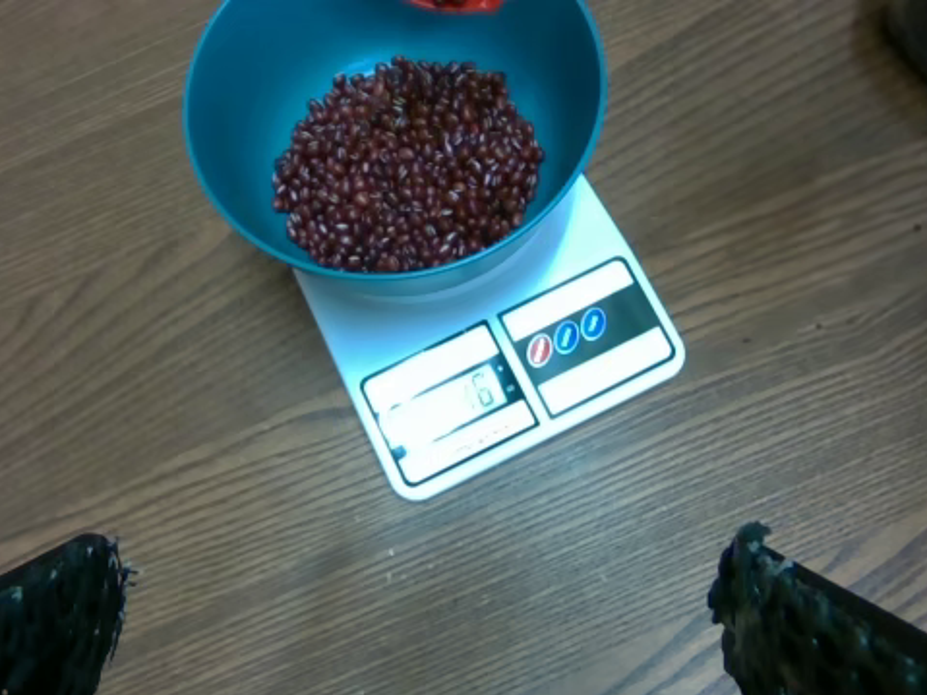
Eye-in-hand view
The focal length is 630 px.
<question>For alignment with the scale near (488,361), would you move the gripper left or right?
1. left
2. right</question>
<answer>2. right</answer>
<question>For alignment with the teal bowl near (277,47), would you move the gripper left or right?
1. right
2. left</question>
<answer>2. left</answer>
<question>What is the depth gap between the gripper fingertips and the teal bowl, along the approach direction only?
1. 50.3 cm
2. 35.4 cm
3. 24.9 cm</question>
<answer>3. 24.9 cm</answer>
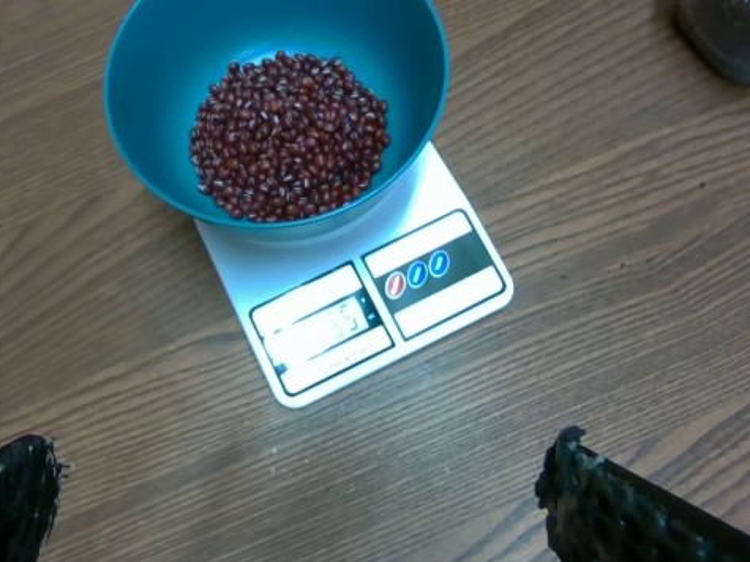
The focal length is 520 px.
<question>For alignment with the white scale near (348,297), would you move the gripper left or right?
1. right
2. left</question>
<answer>1. right</answer>
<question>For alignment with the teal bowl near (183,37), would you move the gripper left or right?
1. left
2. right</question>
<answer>1. left</answer>
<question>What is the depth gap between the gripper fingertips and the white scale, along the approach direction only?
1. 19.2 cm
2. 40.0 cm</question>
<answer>1. 19.2 cm</answer>
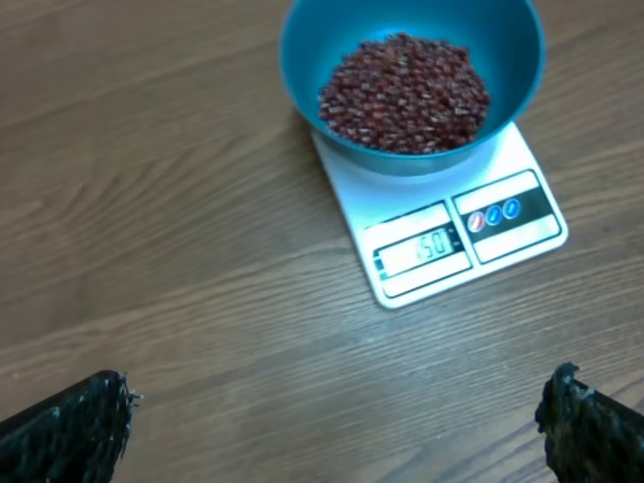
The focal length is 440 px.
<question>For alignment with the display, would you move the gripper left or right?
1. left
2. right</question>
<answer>2. right</answer>
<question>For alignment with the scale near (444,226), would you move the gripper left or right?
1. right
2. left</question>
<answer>1. right</answer>
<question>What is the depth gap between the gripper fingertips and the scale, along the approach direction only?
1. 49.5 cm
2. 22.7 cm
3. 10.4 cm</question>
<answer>2. 22.7 cm</answer>
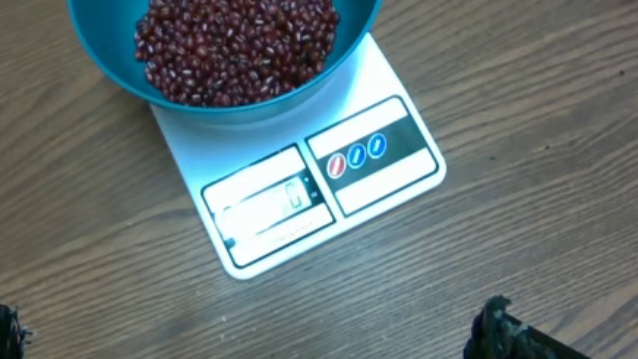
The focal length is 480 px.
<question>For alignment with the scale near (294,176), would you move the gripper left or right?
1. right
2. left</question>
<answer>1. right</answer>
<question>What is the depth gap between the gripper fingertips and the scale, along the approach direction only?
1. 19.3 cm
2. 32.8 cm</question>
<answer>1. 19.3 cm</answer>
